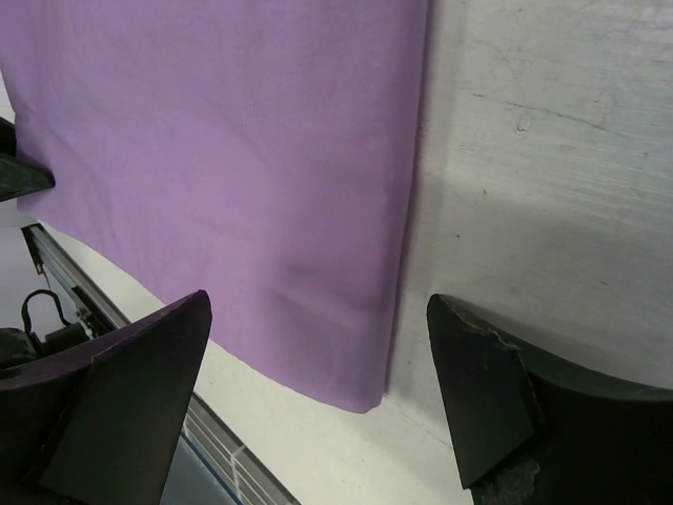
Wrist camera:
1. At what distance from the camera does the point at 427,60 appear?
around 116 millimetres
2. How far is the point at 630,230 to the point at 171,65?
around 192 millimetres
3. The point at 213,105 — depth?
around 176 millimetres
